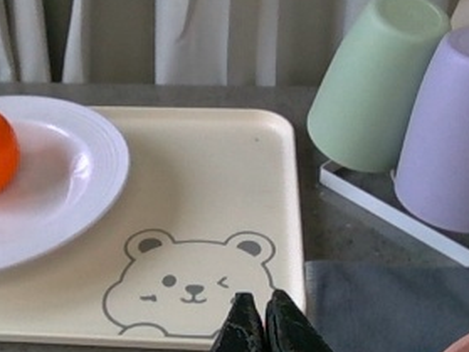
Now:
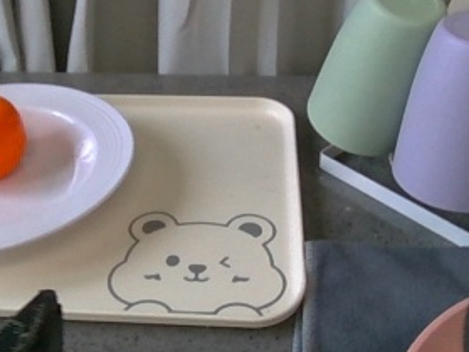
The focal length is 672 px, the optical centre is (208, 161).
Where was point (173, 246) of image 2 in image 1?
[170, 266]
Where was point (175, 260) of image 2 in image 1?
[172, 280]
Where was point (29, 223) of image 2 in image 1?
[22, 241]
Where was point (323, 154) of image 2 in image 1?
[323, 168]
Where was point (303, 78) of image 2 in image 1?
[303, 88]
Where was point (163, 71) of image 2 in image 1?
[161, 81]
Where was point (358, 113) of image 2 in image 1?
[360, 129]
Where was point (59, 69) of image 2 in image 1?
[54, 80]
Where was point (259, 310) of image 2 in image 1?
hidden
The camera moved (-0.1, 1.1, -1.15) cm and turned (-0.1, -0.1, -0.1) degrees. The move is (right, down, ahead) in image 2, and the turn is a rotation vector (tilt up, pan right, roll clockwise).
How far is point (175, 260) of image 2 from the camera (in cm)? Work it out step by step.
Match in image 1: (172, 280)
Lens distortion: small
Corrected for the turn = (172, 280) rotated by (0.1, 0.1, 0.1) degrees = (173, 279)
Shift in y = 279 - 260 = 19 px
Pixels from centre = 279 - 161 = 118 px
Depth = (focal length × move down - pixels from centre × move ahead) / shift = (672 × 1.1 - 118 × (-1.15)) / 19 = (739.2 - (-135.7)) / 19 = 874.9 / 19 = 46.0 cm
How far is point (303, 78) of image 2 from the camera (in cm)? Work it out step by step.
Match in image 1: (303, 88)
Lens distortion: small
Corrected for the turn = (303, 88) rotated by (0.1, 0.1, 0.1) degrees = (304, 87)
Shift in y = 87 - 78 = 9 px, too small to triangulate
Depth ≈ 68.2 cm
